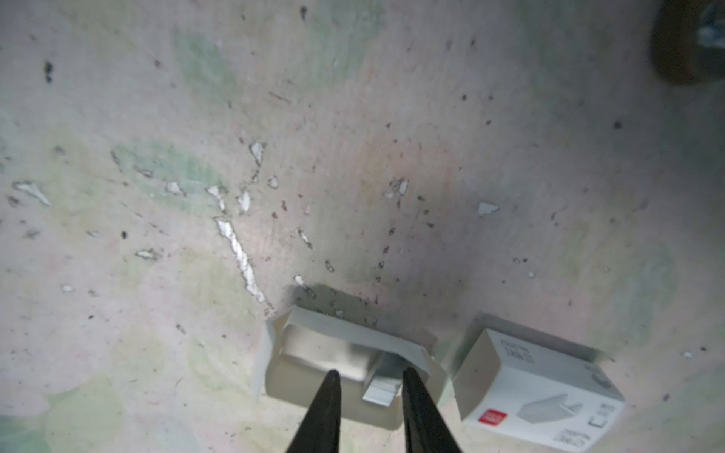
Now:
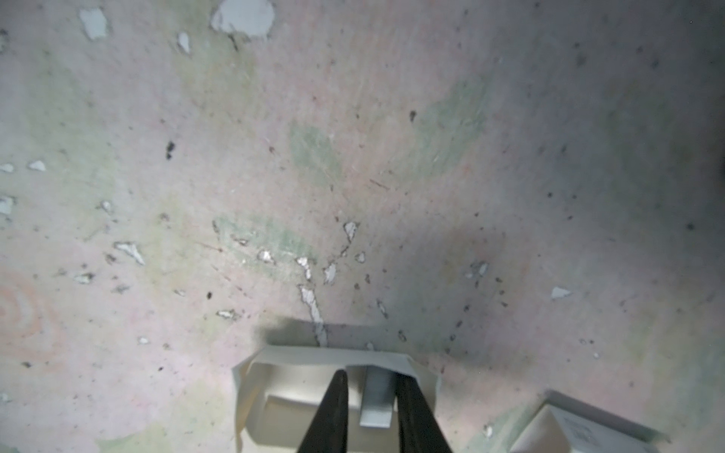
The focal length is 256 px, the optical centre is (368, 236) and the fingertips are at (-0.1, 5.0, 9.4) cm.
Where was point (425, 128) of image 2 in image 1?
[319, 26]
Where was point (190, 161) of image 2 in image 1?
[73, 83]
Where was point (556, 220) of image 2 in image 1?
[474, 126]
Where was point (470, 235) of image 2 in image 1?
[384, 149]
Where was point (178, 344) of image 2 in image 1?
[103, 290]
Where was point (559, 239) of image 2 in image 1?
[480, 148]
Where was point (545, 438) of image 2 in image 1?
[485, 363]
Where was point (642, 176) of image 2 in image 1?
[562, 69]
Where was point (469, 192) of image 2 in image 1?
[377, 100]
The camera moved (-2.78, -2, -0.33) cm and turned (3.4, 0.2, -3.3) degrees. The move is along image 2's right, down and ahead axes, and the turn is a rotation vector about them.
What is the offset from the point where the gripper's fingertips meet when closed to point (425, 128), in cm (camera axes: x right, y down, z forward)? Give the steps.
Match in image 1: (319, 26)
Lens distortion: small
With the camera's turn undone = (319, 26) rotated by (-3.4, -0.2, 3.3) degrees = (332, 48)
Parallax in x = 332 - 425 = -93 px
Pixels from centre = 332 - 368 = -36 px
Depth = (focal length × move right - pixels from centre × move ahead) / parallax = (256 × (-2.78) - (-36) × (-0.33)) / (-93) = (-711.68 - 11.88) / (-93) = -723.56 / (-93) = 7.8 cm
Right of the camera ≈ 1.7 cm
Down from the camera ≈ -3.1 cm
From the fingertips = (right, down, depth) - fingertips = (1.7, -3.1, 7.8) - (-0.1, 5.0, 9.4) = (1.8, -8.1, -1.6) cm
If I closed now, would that point be between the fingertips? no
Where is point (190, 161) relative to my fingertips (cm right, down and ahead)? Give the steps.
Match in image 1: (73, 83)
Lens distortion: small
With the camera's turn undone = (73, 83) rotated by (-3.4, -0.2, 3.3) degrees = (90, 86)
Parallax in x = 90 - 190 = -100 px
Pixels from centre = 90 - 368 = -278 px
Depth = (focal length × move right - pixels from centre × move ahead) / parallax = (256 × (-2.78) - (-278) × (-0.33)) / (-100) = (-711.68 - 91.74) / (-100) = -803.42 / (-100) = 8.0 cm
Right of the camera ≈ -5.6 cm
Down from the camera ≈ -2.2 cm
From the fingertips = (right, down, depth) - fingertips = (-5.6, -2.2, 8.0) - (-0.1, 5.0, 9.4) = (-5.5, -7.2, -1.4) cm
If I closed now, would that point be between the fingertips? no
